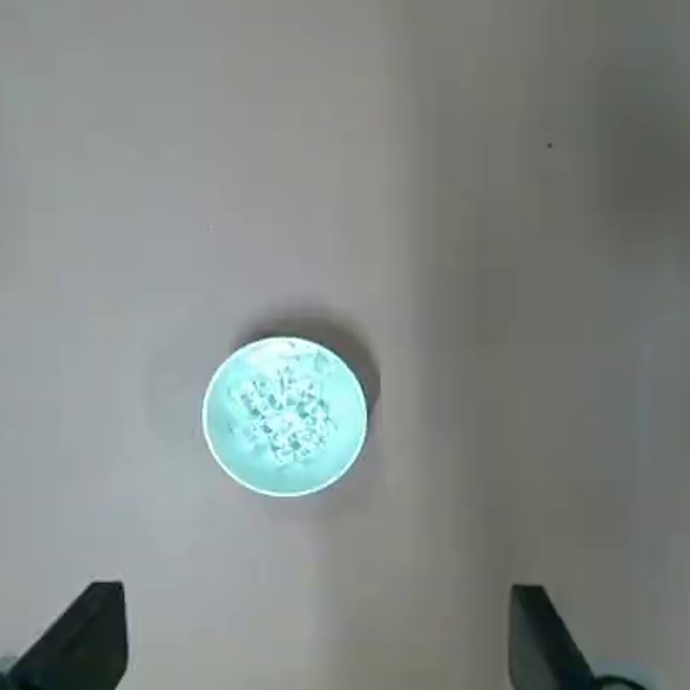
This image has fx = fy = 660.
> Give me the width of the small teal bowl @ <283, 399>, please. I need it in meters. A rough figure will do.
Approximately 0.14 m.
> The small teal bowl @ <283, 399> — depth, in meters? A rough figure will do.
It's roughly 0.57 m from the lens.
